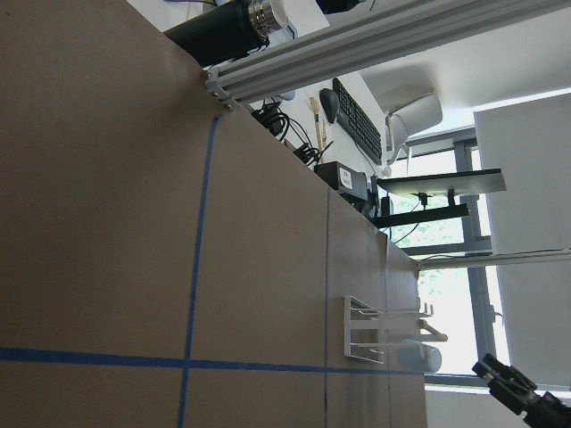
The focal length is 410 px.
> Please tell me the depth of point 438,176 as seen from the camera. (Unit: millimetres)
It's 1121 mm away.
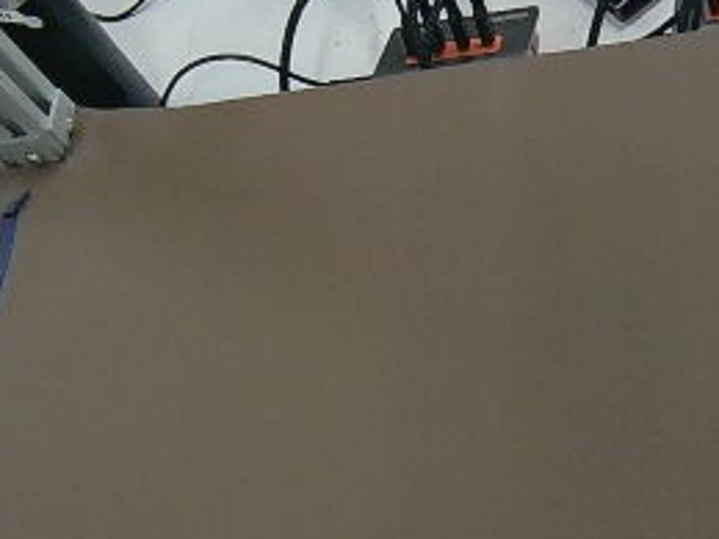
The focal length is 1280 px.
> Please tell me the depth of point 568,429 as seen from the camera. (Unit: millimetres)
It's 514 mm away.
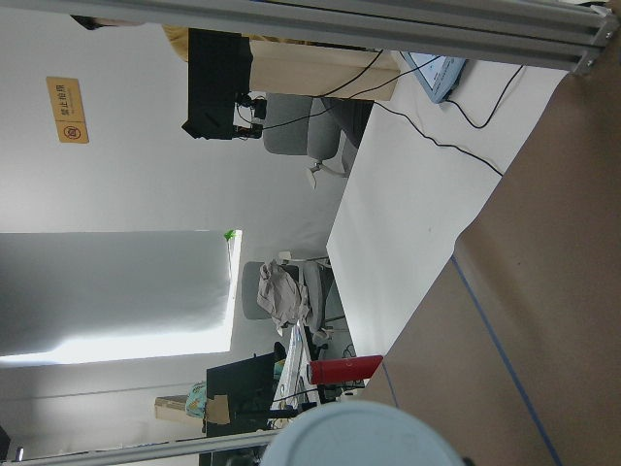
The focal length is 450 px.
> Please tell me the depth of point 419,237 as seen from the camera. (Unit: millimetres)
It's 1116 mm away.
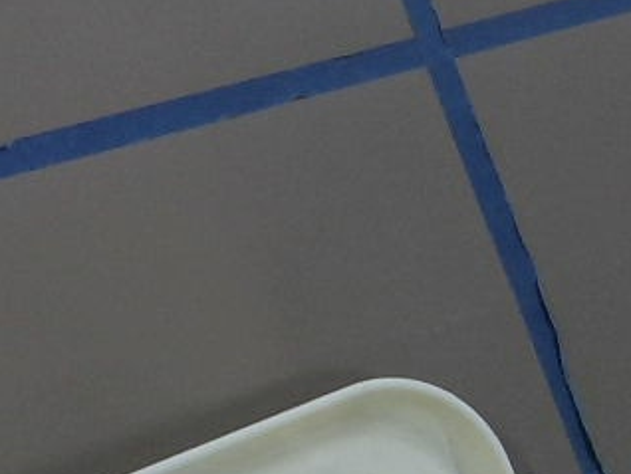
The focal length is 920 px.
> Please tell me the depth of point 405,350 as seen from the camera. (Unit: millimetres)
It's 266 mm away.
